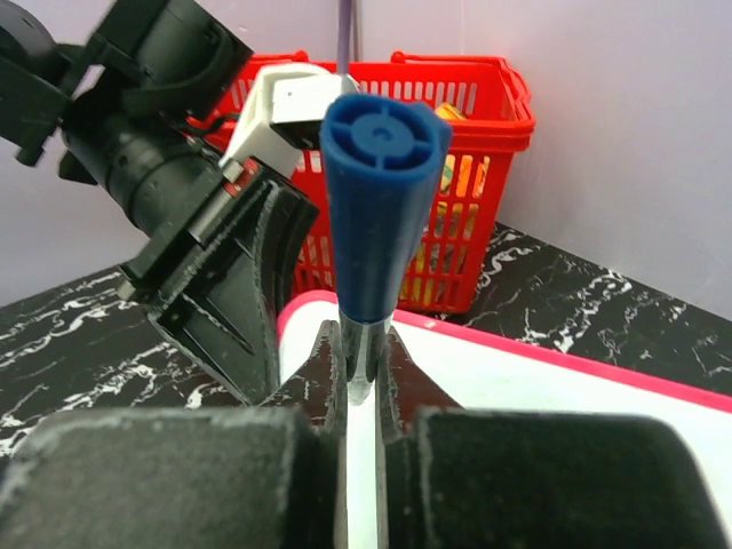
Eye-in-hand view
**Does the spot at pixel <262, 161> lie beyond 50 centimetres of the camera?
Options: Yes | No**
No

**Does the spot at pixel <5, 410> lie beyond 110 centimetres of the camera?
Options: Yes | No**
No

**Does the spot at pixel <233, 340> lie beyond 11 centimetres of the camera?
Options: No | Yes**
Yes

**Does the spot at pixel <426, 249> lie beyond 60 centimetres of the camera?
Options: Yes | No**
No

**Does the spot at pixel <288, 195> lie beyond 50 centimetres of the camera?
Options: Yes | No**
No

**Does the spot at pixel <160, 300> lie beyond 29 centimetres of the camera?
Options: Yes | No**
No

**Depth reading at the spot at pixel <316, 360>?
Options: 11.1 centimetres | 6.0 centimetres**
11.1 centimetres

